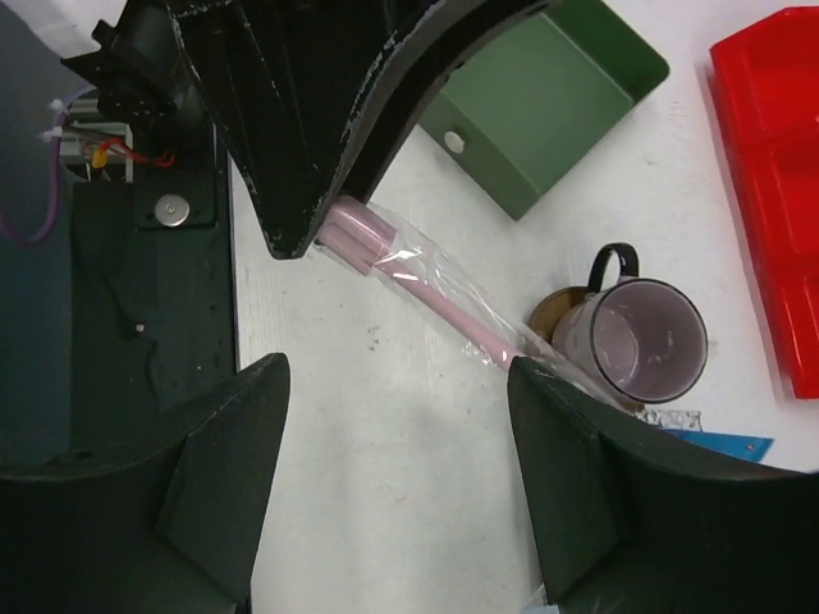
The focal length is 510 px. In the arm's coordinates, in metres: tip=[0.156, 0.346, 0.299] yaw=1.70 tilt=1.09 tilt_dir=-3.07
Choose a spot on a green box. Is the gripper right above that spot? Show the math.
Green box: pixel (525, 109)
Where the gripper would land: (365, 401)
Offset right in the picture ≈ 0.154 m
Offset up in the picture ≈ 0.290 m
Picture right, in the arm's axes = (cos(yaw), sin(yaw)) = (cos(1.70), sin(1.70)) = (-0.129, 0.992)
Picture up, in the arm's axes = (-sin(yaw), cos(yaw)) = (-0.992, -0.129)
Move = offset right × picture right + offset up × picture up = 0.154 × (-0.129, 0.992) + 0.290 × (-0.992, -0.129) = (-0.308, 0.115) m
Goal = tip + move = (0.156, 0.346) + (-0.308, 0.115) = (-0.152, 0.461) m
Length of the move = √((-0.308)² + 0.115²) = 0.329 m
Lined up (within 0.02 m)? 0.329 ≥ 0.02, so no
